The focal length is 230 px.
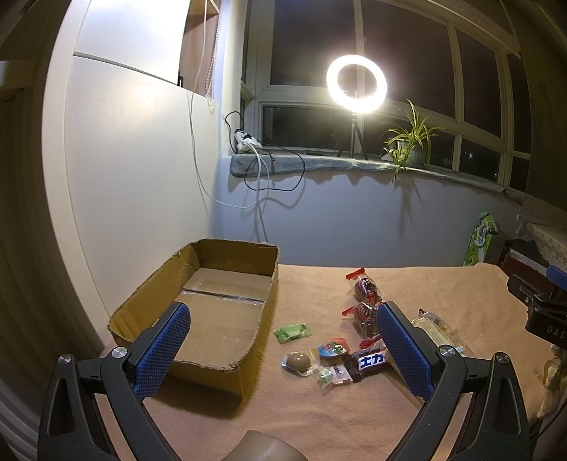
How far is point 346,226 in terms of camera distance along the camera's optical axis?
32.71 inches

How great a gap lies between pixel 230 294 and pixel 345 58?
38.50 inches

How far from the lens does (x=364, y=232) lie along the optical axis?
2.742 feet

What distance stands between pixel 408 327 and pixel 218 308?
0.293 m

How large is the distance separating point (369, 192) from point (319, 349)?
0.664m

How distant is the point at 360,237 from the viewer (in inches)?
33.17

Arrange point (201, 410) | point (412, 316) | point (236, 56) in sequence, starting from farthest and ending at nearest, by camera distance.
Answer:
point (236, 56), point (412, 316), point (201, 410)

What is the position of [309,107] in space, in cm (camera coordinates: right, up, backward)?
(17.2, 82.7, -137.1)

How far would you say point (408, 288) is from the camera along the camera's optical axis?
1.233 ft

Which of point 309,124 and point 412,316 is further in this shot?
point 309,124

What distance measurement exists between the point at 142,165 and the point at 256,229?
0.550 meters

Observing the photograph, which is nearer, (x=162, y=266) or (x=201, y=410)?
(x=201, y=410)

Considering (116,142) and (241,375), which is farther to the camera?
(116,142)

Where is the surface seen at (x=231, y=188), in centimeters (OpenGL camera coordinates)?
(-18.6, 15.1, -79.9)

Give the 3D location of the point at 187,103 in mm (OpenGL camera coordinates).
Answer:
(-237, 317, -464)

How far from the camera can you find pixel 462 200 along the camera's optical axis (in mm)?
766

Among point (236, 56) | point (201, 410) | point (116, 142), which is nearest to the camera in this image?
point (201, 410)

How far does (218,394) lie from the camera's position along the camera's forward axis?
0.186 meters

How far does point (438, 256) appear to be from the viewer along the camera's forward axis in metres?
0.861

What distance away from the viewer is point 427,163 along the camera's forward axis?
728 millimetres

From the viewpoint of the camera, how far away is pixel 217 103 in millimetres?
671

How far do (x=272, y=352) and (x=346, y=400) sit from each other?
109 mm

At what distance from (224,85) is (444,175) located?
0.920 meters
